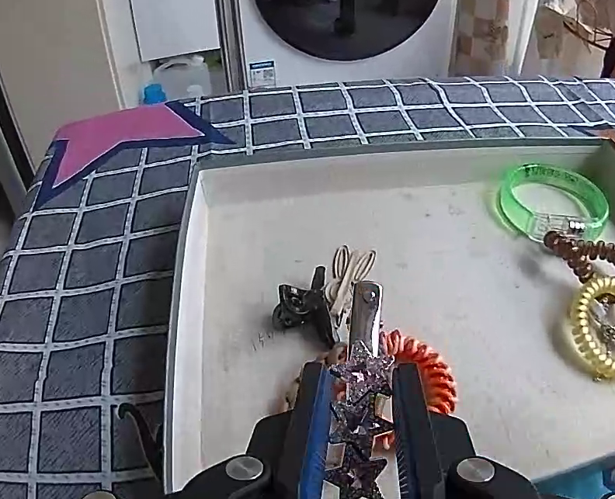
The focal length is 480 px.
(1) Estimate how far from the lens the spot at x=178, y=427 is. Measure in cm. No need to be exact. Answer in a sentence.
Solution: Looking through the camera, the spot at x=178, y=427 is about 14 centimeters away.
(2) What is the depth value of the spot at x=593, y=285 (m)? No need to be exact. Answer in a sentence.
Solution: The spot at x=593, y=285 appears at a camera distance of 0.18 meters.
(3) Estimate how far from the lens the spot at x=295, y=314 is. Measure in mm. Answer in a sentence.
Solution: Looking through the camera, the spot at x=295, y=314 is about 187 millimeters away.
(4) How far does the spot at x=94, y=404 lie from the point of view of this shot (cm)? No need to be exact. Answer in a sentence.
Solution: The spot at x=94, y=404 has a depth from the camera of 17 centimeters.
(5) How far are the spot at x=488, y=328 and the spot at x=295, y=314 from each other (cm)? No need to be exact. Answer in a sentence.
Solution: The Euclidean distance from the spot at x=488, y=328 to the spot at x=295, y=314 measures 8 centimeters.
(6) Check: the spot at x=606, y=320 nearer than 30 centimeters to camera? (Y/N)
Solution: Y.
